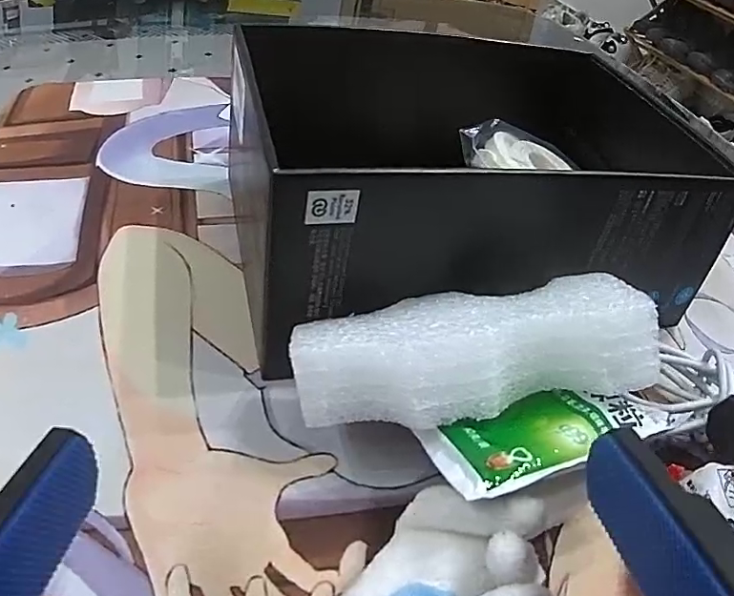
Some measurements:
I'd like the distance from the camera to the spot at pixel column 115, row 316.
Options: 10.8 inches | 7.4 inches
7.4 inches

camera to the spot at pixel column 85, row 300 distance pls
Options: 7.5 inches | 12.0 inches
7.5 inches

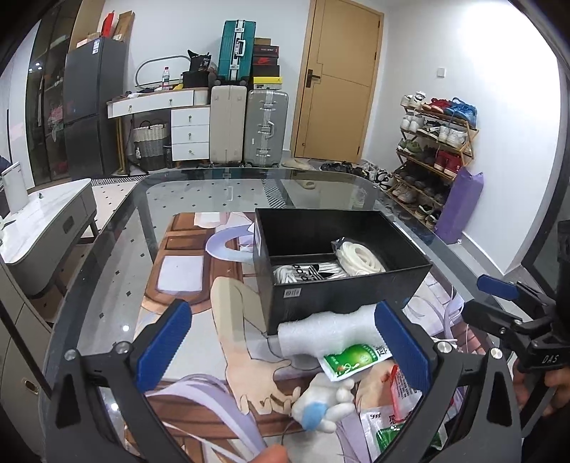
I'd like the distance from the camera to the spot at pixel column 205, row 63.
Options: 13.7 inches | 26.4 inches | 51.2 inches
51.2 inches

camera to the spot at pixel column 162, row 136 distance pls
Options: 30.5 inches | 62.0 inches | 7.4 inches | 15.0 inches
62.0 inches

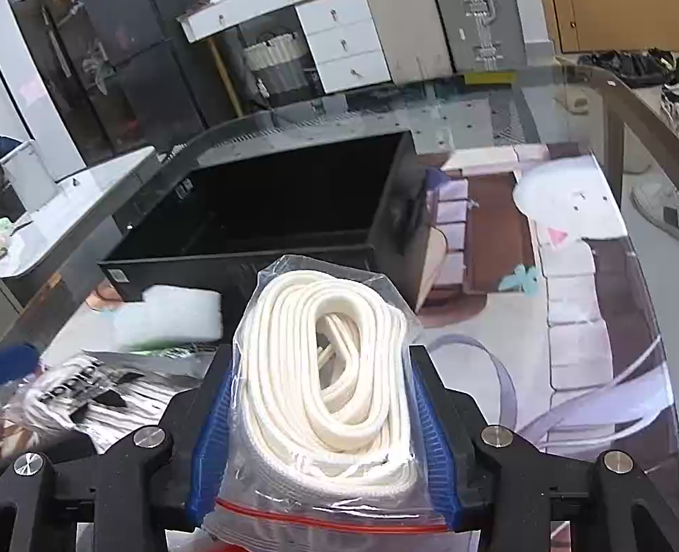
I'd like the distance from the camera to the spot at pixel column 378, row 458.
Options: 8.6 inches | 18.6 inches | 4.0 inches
4.0 inches

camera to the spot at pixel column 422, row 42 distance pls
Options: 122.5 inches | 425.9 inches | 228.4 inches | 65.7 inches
65.7 inches

